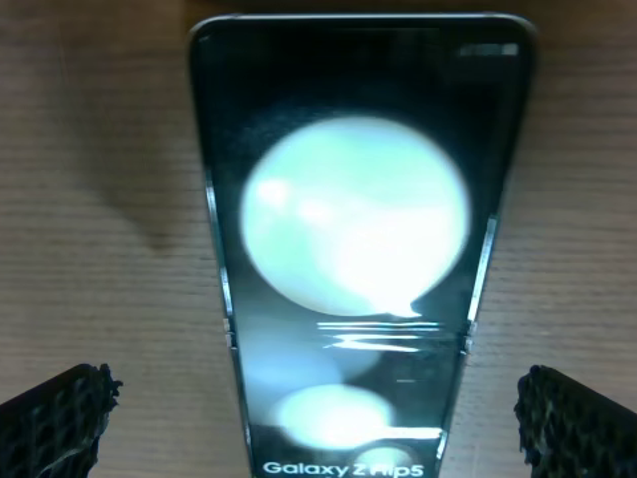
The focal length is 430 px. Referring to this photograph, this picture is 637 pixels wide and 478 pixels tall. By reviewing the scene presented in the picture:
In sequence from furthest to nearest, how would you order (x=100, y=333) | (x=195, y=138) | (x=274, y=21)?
(x=100, y=333) > (x=195, y=138) > (x=274, y=21)

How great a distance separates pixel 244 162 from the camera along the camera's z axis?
98mm

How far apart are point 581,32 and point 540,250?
5.3cm

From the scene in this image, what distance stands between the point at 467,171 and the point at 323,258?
0.131ft

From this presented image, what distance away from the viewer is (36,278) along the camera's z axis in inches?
4.93

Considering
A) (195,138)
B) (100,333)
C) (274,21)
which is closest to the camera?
(274,21)

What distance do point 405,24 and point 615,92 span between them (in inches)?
2.03

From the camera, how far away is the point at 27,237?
0.118m

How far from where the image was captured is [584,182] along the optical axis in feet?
0.348

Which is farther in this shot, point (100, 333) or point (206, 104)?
point (100, 333)

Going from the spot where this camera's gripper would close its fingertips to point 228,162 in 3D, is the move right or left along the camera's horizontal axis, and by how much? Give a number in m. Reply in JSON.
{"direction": "left", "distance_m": 0.018}

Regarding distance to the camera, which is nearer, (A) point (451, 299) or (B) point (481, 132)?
(B) point (481, 132)

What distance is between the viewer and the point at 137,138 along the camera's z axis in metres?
0.103

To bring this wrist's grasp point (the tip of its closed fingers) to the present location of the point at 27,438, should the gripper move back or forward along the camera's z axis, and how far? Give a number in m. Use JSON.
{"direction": "back", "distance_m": 0.022}

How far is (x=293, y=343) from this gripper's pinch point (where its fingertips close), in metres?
0.032

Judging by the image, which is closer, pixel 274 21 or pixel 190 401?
pixel 274 21

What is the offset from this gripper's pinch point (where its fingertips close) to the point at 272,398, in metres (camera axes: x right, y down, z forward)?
(-0.013, 0.018, 0.044)

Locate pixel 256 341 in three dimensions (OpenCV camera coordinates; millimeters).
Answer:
(-18, 30, 126)

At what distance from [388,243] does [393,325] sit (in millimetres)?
28

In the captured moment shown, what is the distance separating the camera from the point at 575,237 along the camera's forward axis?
114 mm

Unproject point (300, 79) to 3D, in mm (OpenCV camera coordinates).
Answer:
(-4, -33, 88)

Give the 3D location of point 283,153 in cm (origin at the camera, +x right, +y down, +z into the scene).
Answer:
(-0.8, -1.9, 9.6)

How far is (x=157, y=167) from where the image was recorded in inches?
4.21

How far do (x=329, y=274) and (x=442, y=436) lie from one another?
79mm

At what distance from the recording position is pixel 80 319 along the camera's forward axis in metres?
0.133

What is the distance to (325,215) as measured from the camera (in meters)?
0.103

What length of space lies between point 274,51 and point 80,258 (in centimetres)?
8.1
